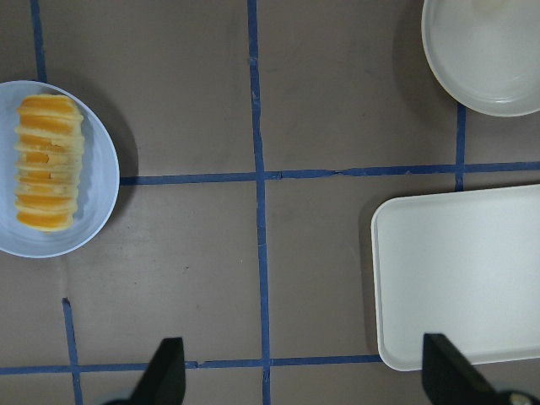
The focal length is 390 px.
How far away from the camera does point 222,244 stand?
480 mm

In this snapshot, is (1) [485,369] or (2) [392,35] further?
(1) [485,369]

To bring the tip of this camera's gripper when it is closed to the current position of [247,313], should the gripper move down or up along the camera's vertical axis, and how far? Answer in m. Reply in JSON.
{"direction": "down", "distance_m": 0.082}

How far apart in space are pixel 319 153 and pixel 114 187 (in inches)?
9.43

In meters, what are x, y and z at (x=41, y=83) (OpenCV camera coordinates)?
(-0.250, -0.130, 0.425)

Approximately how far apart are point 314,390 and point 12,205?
0.44 m

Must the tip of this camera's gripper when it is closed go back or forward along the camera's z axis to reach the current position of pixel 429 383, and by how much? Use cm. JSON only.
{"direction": "back", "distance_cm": 2.1}

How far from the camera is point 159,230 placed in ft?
1.57

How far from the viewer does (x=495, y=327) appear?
49.5 centimetres

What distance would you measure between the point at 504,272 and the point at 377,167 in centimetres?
20.8

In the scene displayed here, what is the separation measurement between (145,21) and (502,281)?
52.7cm

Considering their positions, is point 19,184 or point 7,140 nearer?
point 19,184

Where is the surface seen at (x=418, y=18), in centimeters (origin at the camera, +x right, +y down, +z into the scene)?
(16.5, -20.7, 44.2)

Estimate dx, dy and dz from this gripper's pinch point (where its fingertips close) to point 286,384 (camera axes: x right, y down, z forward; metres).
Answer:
(0.007, 0.178, 0.348)

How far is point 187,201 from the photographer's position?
0.47 metres

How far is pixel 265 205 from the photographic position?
0.47 metres

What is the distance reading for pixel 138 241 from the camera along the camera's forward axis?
0.48m

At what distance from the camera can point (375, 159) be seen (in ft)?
1.53

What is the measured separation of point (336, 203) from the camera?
1.552 feet

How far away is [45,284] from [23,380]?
0.14 metres

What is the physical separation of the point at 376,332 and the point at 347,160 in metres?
0.22

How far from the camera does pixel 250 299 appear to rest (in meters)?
0.49

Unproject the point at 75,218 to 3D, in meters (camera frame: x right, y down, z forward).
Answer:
(-0.237, 0.020, 0.474)

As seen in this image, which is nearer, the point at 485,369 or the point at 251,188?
the point at 251,188

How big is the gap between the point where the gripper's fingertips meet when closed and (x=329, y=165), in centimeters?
32.7

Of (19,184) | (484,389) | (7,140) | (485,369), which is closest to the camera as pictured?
(484,389)

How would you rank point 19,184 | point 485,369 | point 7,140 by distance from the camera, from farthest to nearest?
point 485,369
point 7,140
point 19,184
